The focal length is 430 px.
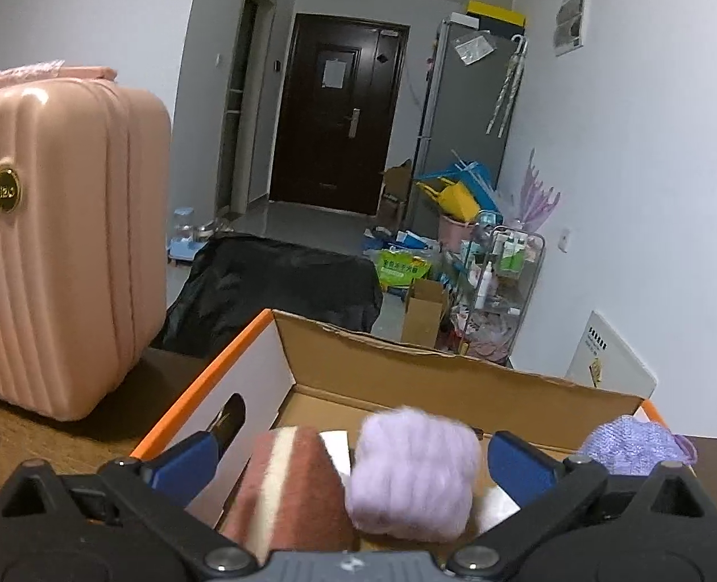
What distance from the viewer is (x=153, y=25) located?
6.433 feet

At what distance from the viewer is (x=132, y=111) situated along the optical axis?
23.5 centimetres

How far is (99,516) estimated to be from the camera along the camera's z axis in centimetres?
7.7

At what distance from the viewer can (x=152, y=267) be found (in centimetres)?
30.8

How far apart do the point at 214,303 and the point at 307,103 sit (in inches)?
147.99

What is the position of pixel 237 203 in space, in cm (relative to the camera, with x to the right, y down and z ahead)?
(-110.6, -82.5, 377.8)

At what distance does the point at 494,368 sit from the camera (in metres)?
0.312

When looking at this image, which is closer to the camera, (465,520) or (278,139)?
(465,520)

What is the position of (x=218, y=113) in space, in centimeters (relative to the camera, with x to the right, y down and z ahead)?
(-101.9, -132.2, 282.7)

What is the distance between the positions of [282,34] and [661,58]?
381.5 cm

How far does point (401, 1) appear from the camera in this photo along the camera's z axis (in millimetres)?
3671

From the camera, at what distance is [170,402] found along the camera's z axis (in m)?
0.309

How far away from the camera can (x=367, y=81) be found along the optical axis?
4.081 meters

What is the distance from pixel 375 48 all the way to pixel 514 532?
465.9 centimetres

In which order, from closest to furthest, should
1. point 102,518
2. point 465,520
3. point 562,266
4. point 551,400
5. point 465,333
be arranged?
1. point 102,518
2. point 465,520
3. point 551,400
4. point 562,266
5. point 465,333

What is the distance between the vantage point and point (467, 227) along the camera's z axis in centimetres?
218.3

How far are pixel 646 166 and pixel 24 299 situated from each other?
138.1 cm

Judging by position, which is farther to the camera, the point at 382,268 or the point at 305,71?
the point at 305,71

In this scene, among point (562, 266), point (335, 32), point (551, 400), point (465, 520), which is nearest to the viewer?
point (465, 520)

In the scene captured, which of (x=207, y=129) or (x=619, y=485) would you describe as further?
(x=207, y=129)

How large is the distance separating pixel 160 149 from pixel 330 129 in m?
4.329

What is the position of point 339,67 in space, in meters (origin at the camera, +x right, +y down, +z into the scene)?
(-0.195, -2.358, 4.032)

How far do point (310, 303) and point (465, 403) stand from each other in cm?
73.7
